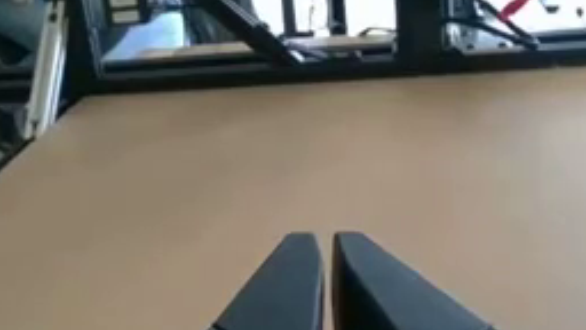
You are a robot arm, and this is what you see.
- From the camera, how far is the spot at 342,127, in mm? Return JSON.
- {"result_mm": 636}
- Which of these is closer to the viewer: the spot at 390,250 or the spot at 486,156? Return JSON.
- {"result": "spot at 390,250"}
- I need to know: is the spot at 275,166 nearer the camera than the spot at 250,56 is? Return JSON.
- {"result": true}
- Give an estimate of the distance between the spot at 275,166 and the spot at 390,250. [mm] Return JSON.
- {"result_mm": 151}
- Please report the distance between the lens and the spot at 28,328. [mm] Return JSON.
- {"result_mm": 409}
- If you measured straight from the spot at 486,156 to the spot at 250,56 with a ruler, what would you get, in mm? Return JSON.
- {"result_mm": 310}
